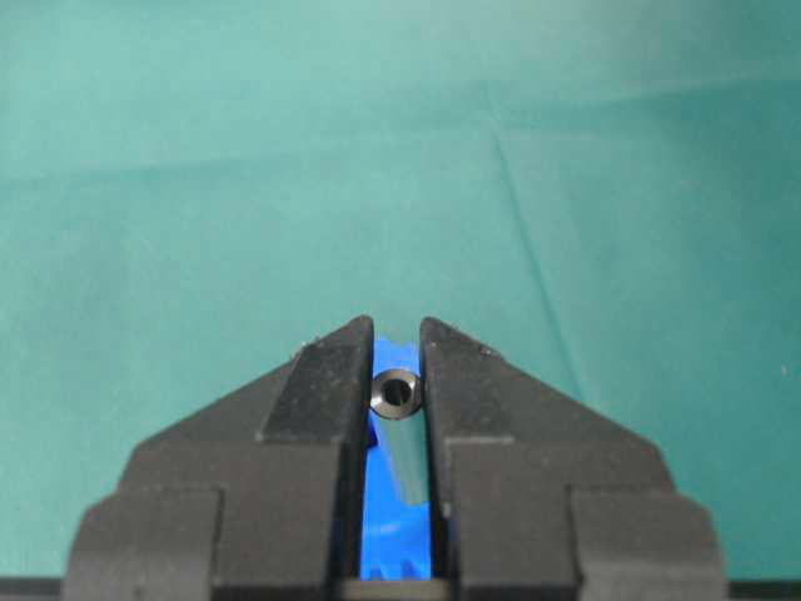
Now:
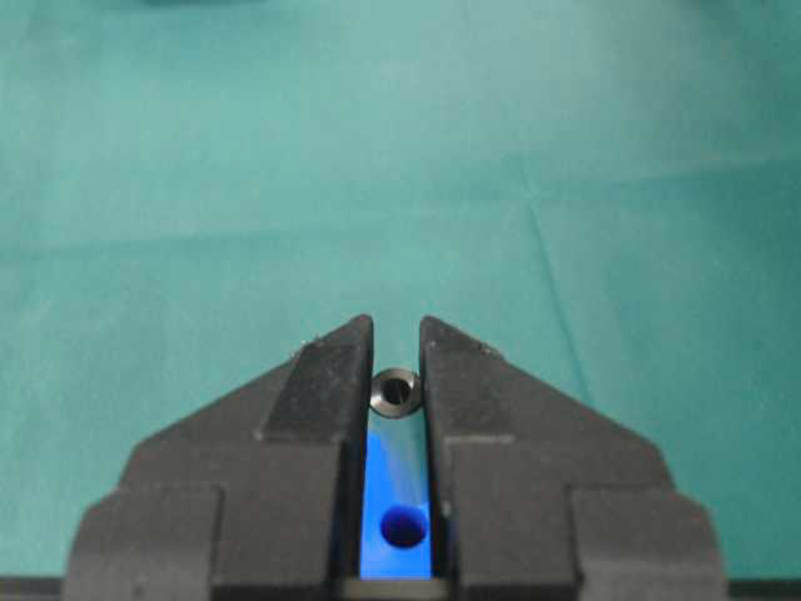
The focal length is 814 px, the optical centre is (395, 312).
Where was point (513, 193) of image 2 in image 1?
[477, 118]
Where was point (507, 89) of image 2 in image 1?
[470, 14]
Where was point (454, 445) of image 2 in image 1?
on the gripper
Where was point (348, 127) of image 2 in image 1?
[309, 54]
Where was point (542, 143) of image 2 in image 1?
[506, 67]
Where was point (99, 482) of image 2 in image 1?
[62, 409]
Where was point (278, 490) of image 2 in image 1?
on the gripper
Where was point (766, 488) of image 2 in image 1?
[725, 399]
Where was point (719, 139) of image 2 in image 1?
[683, 61]
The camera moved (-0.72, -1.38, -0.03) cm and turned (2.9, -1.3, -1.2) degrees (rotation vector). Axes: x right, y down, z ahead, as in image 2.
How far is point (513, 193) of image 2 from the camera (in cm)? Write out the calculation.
Same point in image 1: (477, 118)
Lens distortion: small
Corrected for the turn = (477, 118) rotated by (-2.9, 1.3, 1.2) degrees = (498, 163)
Disparity in y = 163 - 193 = -30 px
Pixels from centre = 163 - 312 = -149 px
Depth = (focal length * move down - pixels from centre * move ahead) / disparity = (814 * (-1.38) - (-149) * (-0.03)) / (-30) = (-1123.32 - 4.47) / (-30) = -1127.79 / (-30) = 37.6 cm
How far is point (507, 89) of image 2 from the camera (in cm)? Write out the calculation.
Same point in image 1: (470, 14)
Lens distortion: small
Corrected for the turn = (470, 14) rotated by (-2.9, 1.3, 1.2) degrees = (493, 61)
Disparity in y = 61 - 89 = -28 px
Pixels from centre = 61 - 312 = -251 px
Depth = (focal length * move down - pixels from centre * move ahead) / disparity = (814 * (-1.38) - (-251) * (-0.03)) / (-28) = (-1123.32 - 7.53) / (-28) = -1130.85 / (-28) = 40.4 cm
